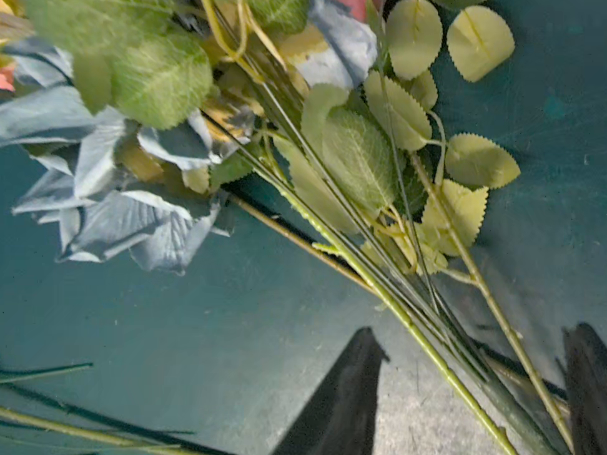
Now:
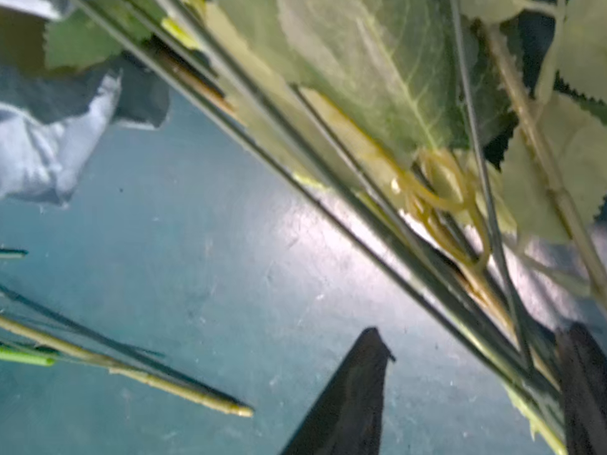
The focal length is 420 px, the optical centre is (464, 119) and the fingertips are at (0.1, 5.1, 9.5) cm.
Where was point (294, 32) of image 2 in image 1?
[327, 155]
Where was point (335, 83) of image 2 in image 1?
[343, 176]
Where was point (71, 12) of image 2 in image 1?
[223, 160]
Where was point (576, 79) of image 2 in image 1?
[456, 175]
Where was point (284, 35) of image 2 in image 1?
[319, 162]
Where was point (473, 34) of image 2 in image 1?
[403, 156]
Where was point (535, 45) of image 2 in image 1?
[434, 160]
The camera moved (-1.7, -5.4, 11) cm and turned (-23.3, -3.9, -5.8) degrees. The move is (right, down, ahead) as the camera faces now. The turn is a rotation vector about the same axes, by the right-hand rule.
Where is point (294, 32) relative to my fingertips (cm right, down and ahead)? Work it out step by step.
Same point in image 1: (327, 155)
Lens distortion: small, but non-square pixels can throw off triangulation
Estimated depth ≈ 8.4 cm
Right of the camera = (x - centre x) · depth / focal length = (294 - 464) · 8.4 / 420 = -3.4 cm
Down from the camera = (y - centre y) · depth / focal length = (32 - 119) · 8.4 / 420 = -1.7 cm
From the fingertips = (right, down, depth) - fingertips = (-3.4, -1.7, 8.4) - (0.1, 5.1, 9.5) = (-3.5, -6.8, -1.1) cm
Would closing now pinch that exact spot? no
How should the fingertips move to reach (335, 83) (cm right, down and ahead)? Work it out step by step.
Same point in image 1: (343, 176)
Lens distortion: small, but non-square pixels can throw off triangulation
Estimated depth ≈ 8.8 cm
Right of the camera = (x - centre x) · depth / focal length = (335 - 464) · 8.8 / 420 = -2.7 cm
Down from the camera = (y - centre y) · depth / focal length = (83 - 119) · 8.8 / 420 = -0.8 cm
From the fingertips = (right, down, depth) - fingertips = (-2.7, -0.8, 8.8) - (0.1, 5.1, 9.5) = (-2.8, -5.9, -0.7) cm
Would closing now pinch that exact spot? no
